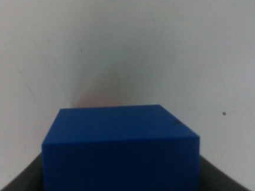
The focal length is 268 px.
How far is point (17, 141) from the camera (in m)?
0.240
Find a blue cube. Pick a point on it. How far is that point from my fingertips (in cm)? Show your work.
Where the fingertips would meet: pixel (116, 169), depth ≈ 11.9 cm
Blue cube: pixel (120, 147), depth ≈ 9.6 cm
Forward = object depth − fingertip depth = 9.6 − 11.9 = -2.3 cm
Right of the fingertips ≈ 0.0 cm
Down from the fingertips ≈ -1.4 cm
Straight-line distance = √(forward² + right² + down²) = √((-2.3)² + 0.0² + (-1.4)²) = 2.7 cm
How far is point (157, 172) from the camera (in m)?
0.095
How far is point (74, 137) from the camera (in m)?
0.102
